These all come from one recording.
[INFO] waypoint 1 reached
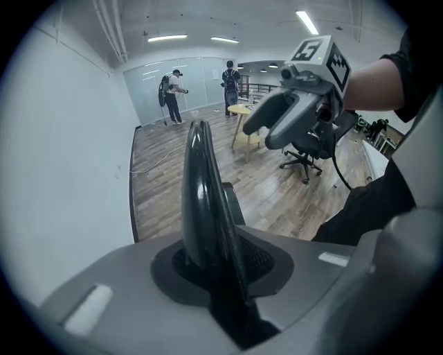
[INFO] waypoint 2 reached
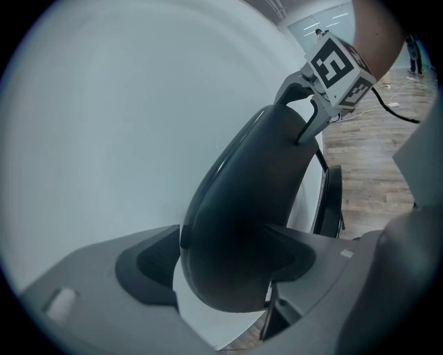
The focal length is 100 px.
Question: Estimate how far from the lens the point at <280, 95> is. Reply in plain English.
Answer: In camera coordinates, the point at <280, 95> has a depth of 0.6 feet.

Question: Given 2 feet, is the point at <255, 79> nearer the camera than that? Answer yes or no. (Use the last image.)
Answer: yes

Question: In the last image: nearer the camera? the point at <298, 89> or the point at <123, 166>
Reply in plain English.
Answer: For the point at <298, 89> versus the point at <123, 166>, closer to the camera is the point at <123, 166>.

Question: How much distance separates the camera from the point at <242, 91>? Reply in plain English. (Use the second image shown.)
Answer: The distance from the camera to the point at <242, 91> is 0.6 feet.

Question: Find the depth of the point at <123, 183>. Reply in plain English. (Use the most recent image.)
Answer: The point at <123, 183> sits 0.3 feet from the camera.

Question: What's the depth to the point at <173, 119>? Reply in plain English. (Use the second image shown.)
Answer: The range from the camera to the point at <173, 119> is 0.4 feet.

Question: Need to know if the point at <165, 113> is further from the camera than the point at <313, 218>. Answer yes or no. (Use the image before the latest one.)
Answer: yes

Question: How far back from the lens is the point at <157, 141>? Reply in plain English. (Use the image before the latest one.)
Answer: The range from the camera to the point at <157, 141> is 7.4 feet.

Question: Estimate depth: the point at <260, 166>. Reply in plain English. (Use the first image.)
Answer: The point at <260, 166> has a depth from the camera of 4.7 feet.

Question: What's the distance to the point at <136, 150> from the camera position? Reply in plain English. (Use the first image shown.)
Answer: The z-distance from the camera to the point at <136, 150> is 6.9 feet.

